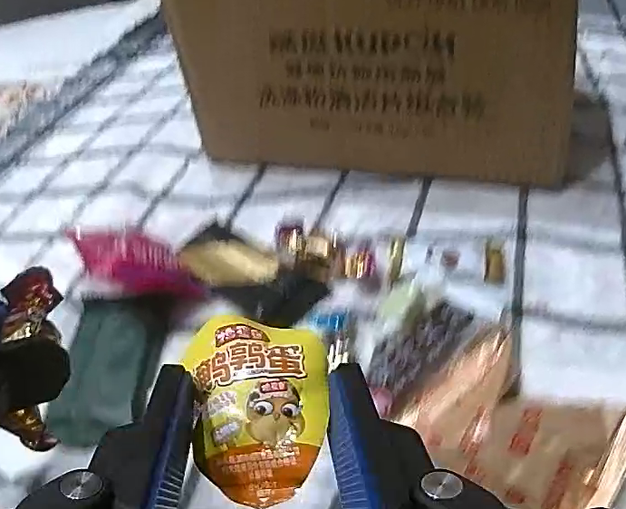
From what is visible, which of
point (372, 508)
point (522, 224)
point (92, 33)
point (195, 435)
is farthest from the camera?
point (92, 33)

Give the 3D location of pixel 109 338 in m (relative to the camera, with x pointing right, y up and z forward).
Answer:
(-0.098, -0.042, 0.257)

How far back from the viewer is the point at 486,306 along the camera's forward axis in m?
0.243

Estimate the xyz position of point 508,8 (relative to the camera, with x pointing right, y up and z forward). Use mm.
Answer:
(95, 115, 236)

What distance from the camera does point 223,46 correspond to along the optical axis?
0.305m

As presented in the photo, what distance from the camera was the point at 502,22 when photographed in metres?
0.242

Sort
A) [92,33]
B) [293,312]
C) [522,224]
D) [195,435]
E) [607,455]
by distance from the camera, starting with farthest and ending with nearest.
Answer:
[92,33] > [522,224] > [293,312] > [607,455] > [195,435]

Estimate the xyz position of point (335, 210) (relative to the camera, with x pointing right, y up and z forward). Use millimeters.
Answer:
(13, 25, 321)

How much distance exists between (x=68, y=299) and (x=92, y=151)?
0.181 meters

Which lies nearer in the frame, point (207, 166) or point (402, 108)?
point (402, 108)

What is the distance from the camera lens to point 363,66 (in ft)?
0.938

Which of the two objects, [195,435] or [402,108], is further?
[402,108]

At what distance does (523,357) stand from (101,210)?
27.9 cm

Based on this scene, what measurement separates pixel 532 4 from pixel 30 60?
2.355ft

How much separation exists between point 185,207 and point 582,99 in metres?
0.300

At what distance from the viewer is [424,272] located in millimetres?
264

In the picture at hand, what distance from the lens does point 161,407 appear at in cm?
10.0

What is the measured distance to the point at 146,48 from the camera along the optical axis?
609 mm

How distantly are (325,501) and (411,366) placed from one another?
0.062m

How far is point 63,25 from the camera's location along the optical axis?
81.7cm

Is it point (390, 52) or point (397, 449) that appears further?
point (390, 52)

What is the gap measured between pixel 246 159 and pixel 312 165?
46 millimetres

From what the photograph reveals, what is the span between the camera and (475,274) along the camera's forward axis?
262 millimetres
